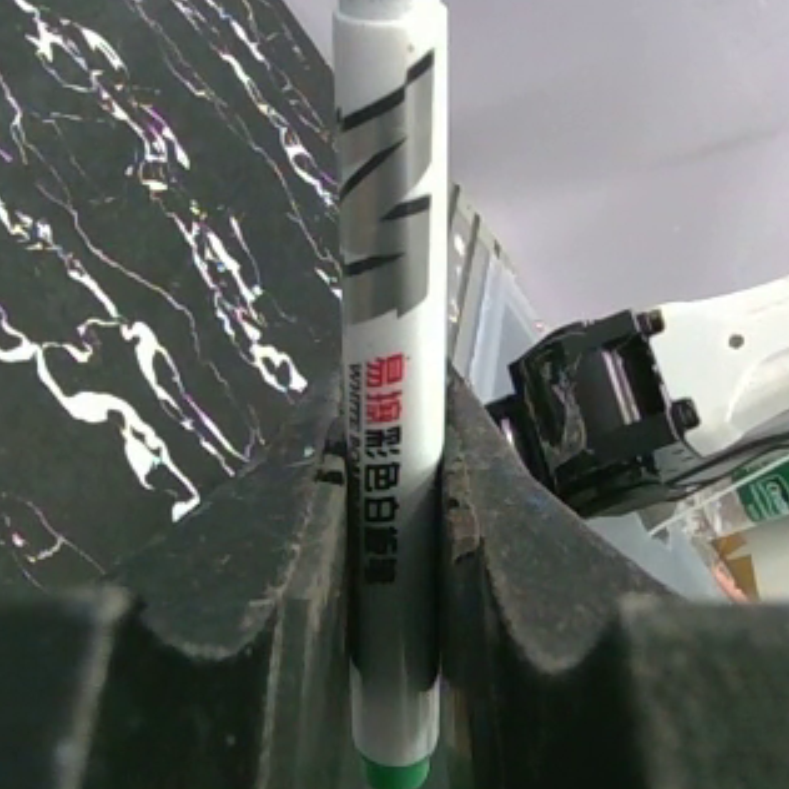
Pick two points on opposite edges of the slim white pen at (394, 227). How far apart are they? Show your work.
Physical span ~ 1.0 cm
Opposite edges: (337, 229), (447, 226)
Span in pixels = sqrt((447 - 337)**2 + (229 - 226)**2) = 110 px
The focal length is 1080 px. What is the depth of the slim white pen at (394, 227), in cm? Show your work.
Depth = focal length * physical span / span in pixels = 1080 * 1.0 / 110 = 9.8 cm
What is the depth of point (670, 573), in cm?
86.7
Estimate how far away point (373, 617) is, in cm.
10.9
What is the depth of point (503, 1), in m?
0.72
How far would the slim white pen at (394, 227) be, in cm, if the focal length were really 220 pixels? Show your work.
Depth = focal length * physical span / span in pixels = 220 * 1.0 / 110 = 2.0 cm
